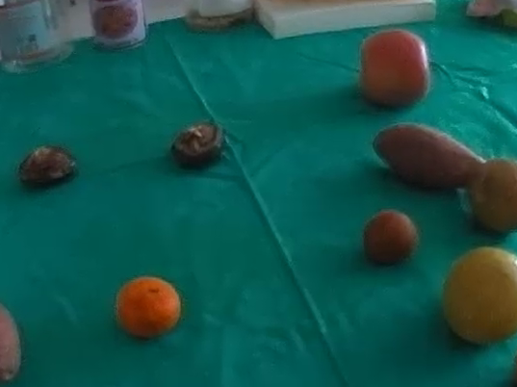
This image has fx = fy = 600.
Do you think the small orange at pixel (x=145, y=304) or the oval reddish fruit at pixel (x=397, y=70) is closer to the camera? small orange
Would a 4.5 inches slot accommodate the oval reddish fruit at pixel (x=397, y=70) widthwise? Yes
